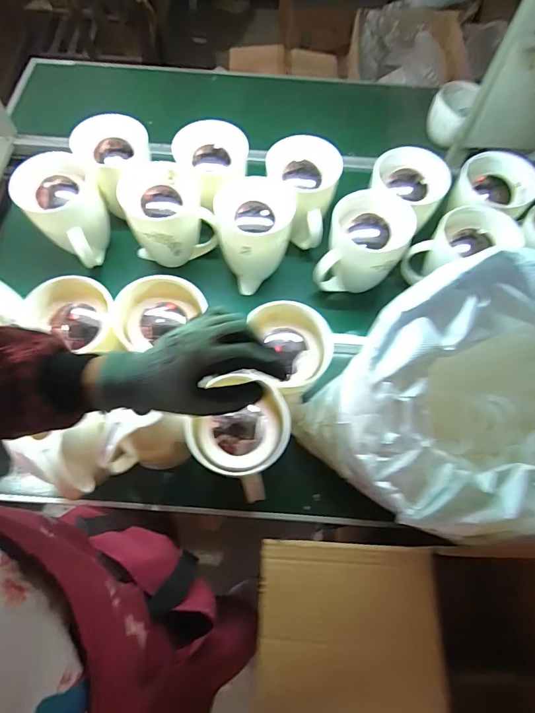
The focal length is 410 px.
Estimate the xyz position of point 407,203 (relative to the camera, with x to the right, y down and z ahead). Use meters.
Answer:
(0.290, -0.317, 0.838)

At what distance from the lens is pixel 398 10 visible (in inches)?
68.04

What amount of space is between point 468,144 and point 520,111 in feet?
0.435

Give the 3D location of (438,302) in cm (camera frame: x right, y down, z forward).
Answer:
(22.8, -7.2, 53.9)

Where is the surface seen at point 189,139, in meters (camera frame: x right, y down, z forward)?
(-0.167, -0.462, 0.865)

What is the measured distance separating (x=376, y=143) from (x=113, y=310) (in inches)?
42.48

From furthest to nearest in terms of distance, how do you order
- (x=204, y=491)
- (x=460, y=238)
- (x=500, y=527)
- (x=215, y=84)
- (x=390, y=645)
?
(x=215, y=84)
(x=460, y=238)
(x=204, y=491)
(x=390, y=645)
(x=500, y=527)

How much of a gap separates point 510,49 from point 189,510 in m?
1.131

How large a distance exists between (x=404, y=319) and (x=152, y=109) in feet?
3.974

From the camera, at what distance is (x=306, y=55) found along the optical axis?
1788mm

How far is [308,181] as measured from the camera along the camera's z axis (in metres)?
0.876

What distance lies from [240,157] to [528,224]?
0.619 metres

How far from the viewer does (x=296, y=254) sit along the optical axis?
100.1 cm

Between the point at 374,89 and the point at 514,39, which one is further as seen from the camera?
the point at 374,89

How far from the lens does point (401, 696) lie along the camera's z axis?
0.424m

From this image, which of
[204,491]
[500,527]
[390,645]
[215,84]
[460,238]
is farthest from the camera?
[215,84]

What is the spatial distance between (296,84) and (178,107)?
1.245 feet

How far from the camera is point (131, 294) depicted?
28.04 inches

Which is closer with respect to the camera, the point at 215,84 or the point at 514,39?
the point at 514,39

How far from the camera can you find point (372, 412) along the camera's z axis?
0.448m

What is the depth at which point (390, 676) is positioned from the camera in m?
0.434

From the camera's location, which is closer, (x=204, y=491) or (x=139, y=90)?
(x=204, y=491)

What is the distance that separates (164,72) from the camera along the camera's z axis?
49.38 inches
